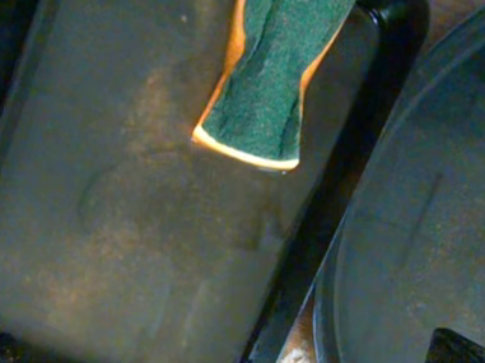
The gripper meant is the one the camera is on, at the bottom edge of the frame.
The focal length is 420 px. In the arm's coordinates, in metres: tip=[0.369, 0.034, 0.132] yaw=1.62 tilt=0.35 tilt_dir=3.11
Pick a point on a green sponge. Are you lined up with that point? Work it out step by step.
Green sponge: pixel (292, 12)
Where the gripper would land: (217, 241)
Error right in the picture ~ 0.034 m
Error up in the picture ~ 0.114 m
Picture right, in the arm's axes = (cos(yaw), sin(yaw)) = (cos(1.62), sin(1.62)) = (-0.049, 0.999)
Picture up, in the arm's axes = (-sin(yaw), cos(yaw)) = (-0.999, -0.049)
Move = error right * picture right + error up * picture up = 0.034 * (-0.049, 0.999) + 0.114 * (-0.999, -0.049) = (-0.116, 0.028) m
Goal = tip + move = (0.369, 0.034) + (-0.116, 0.028) = (0.253, 0.062) m
Length of the move = sqrt((-0.116)**2 + 0.028**2) = 0.119 m
Lined up (within 0.02 m)? 0.119 >= 0.02, so no
